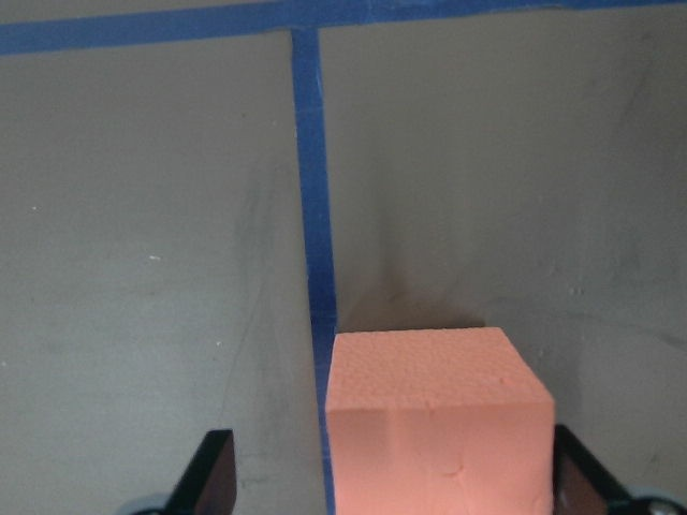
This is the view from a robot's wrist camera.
**Estimate the distance between the camera and point column 381, row 262.**
18.1 centimeters.

**Locate the orange block with one point.**
column 435, row 420

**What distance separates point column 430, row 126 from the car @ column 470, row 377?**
Not visible.

